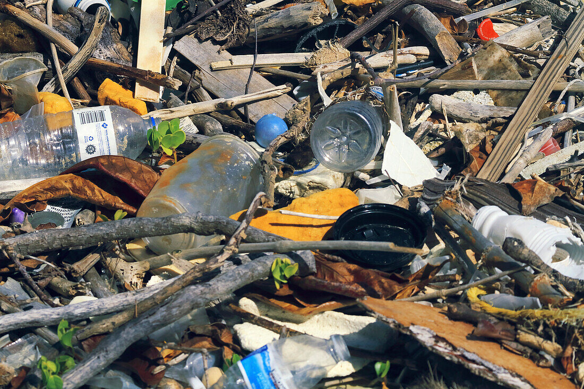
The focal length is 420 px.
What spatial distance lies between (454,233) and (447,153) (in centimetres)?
113

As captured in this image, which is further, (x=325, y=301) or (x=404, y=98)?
(x=404, y=98)

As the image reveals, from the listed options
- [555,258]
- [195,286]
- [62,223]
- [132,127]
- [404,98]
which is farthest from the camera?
[404,98]

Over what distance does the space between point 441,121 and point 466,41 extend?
114 cm

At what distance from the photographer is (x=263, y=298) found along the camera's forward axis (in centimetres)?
221

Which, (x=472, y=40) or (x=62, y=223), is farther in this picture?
(x=472, y=40)

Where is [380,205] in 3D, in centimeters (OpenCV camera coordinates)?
(57, 7, 269)

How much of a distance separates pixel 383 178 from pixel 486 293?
1419 millimetres

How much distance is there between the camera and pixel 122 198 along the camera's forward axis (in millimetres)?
2814

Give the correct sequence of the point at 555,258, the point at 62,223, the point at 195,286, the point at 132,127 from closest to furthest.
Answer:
the point at 195,286
the point at 555,258
the point at 62,223
the point at 132,127

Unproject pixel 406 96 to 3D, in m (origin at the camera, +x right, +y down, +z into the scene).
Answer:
(1.09, -0.93, 3.98)

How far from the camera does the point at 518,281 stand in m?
2.02

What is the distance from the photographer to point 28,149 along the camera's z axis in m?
3.22

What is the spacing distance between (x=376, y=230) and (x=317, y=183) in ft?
2.38

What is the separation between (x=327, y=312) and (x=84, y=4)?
144 inches

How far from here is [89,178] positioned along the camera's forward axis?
2.79 metres

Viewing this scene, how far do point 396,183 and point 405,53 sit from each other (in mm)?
1677

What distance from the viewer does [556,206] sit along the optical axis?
9.00 ft

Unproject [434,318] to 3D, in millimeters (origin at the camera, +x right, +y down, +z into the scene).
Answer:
(628, 549, 1849)

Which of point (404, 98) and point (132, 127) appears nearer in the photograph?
point (132, 127)

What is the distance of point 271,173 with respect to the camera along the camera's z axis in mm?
3080

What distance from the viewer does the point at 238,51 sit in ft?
14.9

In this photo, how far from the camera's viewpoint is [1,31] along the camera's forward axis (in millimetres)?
3627
